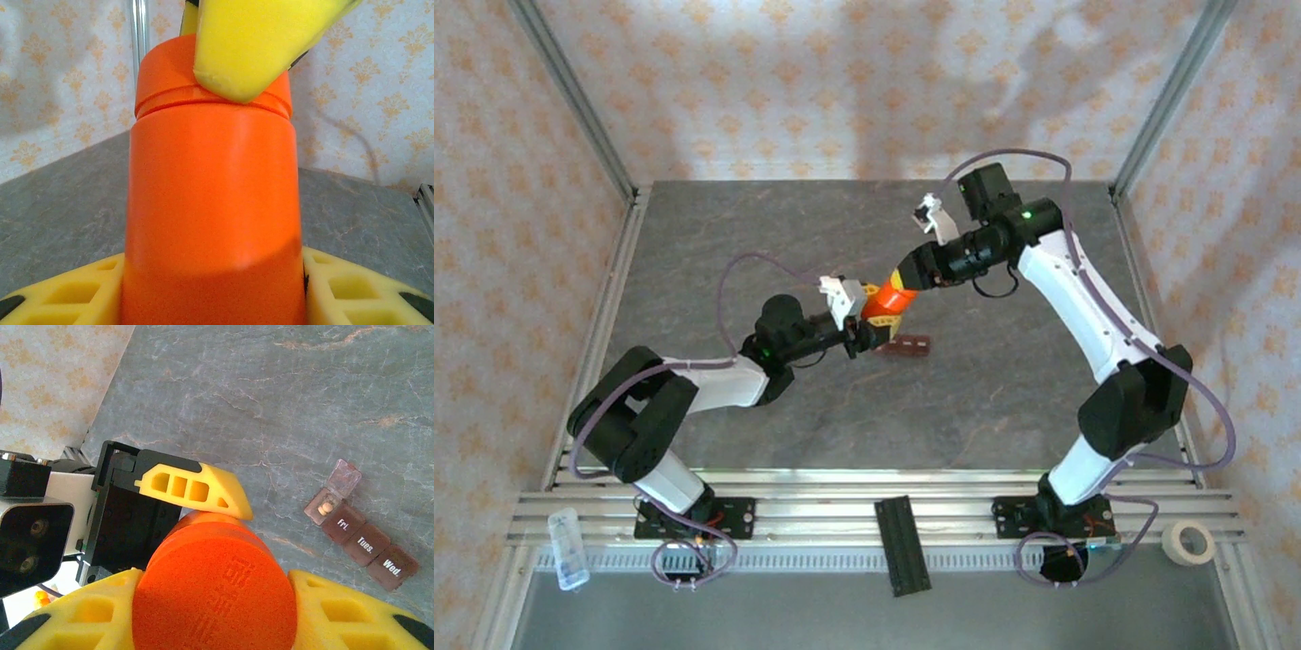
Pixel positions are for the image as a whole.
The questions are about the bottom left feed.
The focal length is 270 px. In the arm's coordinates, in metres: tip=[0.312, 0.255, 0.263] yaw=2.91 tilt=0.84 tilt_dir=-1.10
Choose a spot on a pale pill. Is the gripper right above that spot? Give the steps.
Pale pill: pixel (327, 507)
Where the gripper would land: (347, 545)
Offset right in the picture ≈ -0.020 m
Offset up in the picture ≈ 0.041 m
Picture right, in the arm's axes = (cos(yaw), sin(yaw)) = (cos(2.91), sin(2.91)) = (-0.973, 0.230)
Picture up, in the arm's axes = (-sin(yaw), cos(yaw)) = (-0.230, -0.973)
Move = offset right × picture right + offset up × picture up = -0.020 × (-0.973, 0.230) + 0.041 × (-0.230, -0.973) = (0.010, -0.044) m
Target = tip + move = (0.312, 0.255) + (0.010, -0.044) = (0.322, 0.211) m
Length of the move = √(0.010² + (-0.044)²) = 0.045 m
Lined up (within 0.02 m)? 0.045 ≥ 0.02, so no
